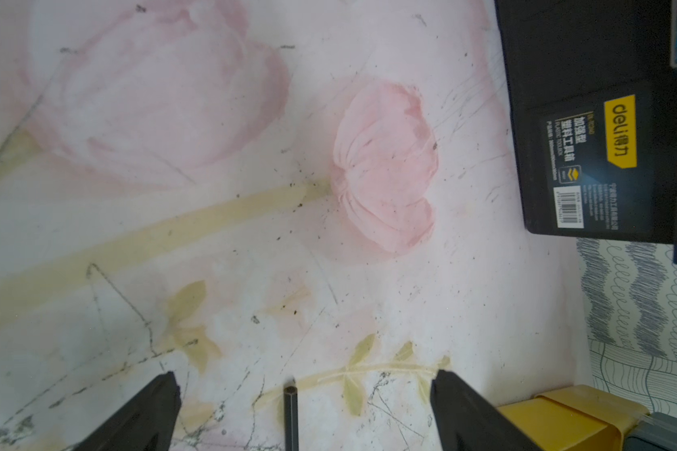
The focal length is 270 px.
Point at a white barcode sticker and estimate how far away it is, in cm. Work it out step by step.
Position in the image: (567, 195)
Endpoints: (567, 186), (570, 228)
Span in the image = √((570 - 567)² + (228 - 186)²) = 42 px
True span ≈ 4.0 cm
Distance = focal length · true span / span in the image = 270 · 4.0 / 42 = 25.7 cm
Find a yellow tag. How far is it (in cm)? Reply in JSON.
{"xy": [619, 108], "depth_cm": 21.4}
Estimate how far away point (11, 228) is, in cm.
8.8
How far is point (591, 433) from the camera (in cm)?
26.1
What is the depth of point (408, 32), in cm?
18.8
